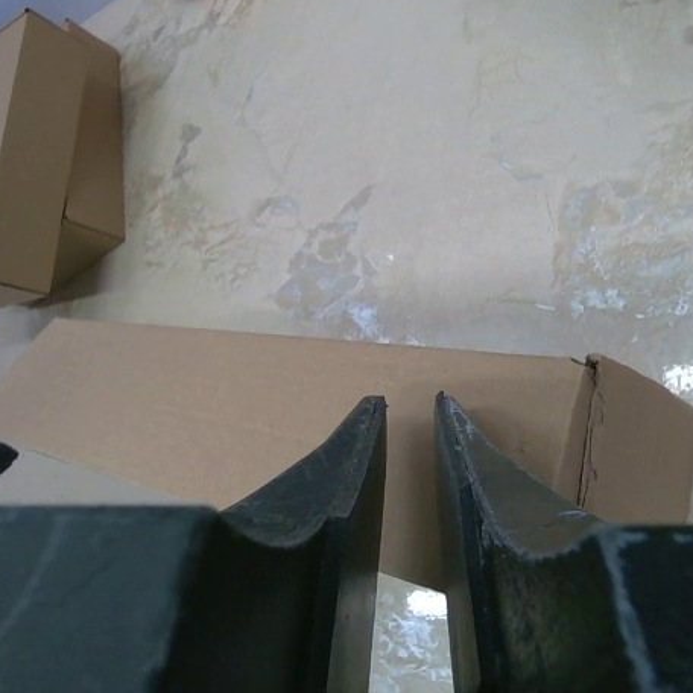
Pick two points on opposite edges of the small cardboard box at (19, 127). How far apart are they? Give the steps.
Real span ≈ 26.3 cm
Edge pixels: (19, 17), (19, 301)
Span in pixels = 301 − 17 = 284 px
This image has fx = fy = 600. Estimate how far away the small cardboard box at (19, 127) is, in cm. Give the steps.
Depth = focal length × real span / span in pixels = 600 × 26.3 / 284 = 55.6 cm
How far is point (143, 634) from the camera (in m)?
0.029
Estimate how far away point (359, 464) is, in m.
0.098
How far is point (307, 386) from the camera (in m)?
0.180
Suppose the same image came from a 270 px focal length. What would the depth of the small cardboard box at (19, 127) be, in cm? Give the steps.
Depth = focal length × real span / span in pixels = 270 × 26.3 / 284 = 25.0 cm
